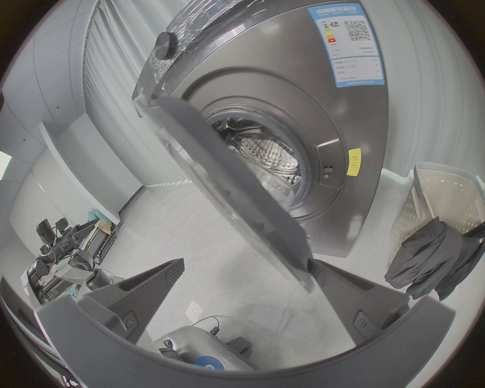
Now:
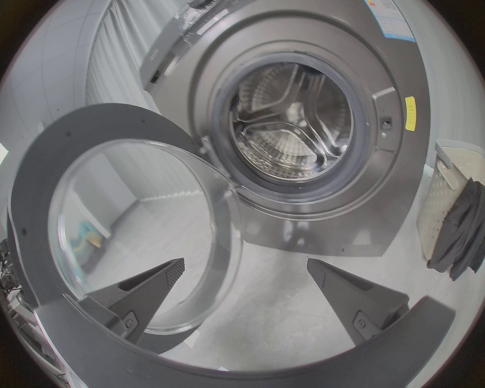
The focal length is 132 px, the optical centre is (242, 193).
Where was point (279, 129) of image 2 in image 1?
[263, 138]
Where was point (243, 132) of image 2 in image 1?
[233, 138]
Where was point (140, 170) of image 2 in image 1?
[145, 160]
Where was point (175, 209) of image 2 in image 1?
[179, 197]
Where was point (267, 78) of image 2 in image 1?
hidden
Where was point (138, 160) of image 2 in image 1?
[142, 151]
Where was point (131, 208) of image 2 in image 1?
[137, 194]
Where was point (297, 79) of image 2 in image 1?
hidden
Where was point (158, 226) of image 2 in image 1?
[164, 212]
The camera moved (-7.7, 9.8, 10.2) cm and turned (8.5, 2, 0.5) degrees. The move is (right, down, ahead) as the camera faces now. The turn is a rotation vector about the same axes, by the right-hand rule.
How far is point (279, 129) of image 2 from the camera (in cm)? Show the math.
Same point in image 1: (263, 138)
Lens distortion: too large to triangulate
Estimated depth ~ 49.3 cm
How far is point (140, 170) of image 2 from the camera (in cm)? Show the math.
Same point in image 1: (145, 160)
Lens distortion: too large to triangulate
Estimated depth ~ 177.1 cm
